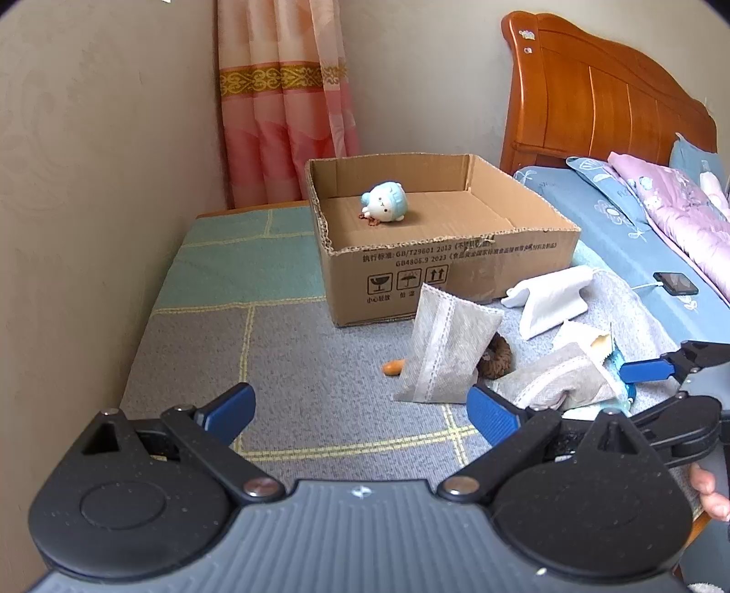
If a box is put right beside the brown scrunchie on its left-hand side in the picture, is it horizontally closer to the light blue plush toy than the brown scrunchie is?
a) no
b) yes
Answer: b) yes
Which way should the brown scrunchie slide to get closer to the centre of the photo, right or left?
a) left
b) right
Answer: a) left
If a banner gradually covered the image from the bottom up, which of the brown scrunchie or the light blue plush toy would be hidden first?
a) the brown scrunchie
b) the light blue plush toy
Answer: a) the brown scrunchie
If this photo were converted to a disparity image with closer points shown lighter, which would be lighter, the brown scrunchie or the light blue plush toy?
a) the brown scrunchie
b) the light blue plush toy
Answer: a) the brown scrunchie
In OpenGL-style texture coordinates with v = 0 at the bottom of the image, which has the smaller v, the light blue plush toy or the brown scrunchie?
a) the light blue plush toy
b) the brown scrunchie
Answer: b) the brown scrunchie
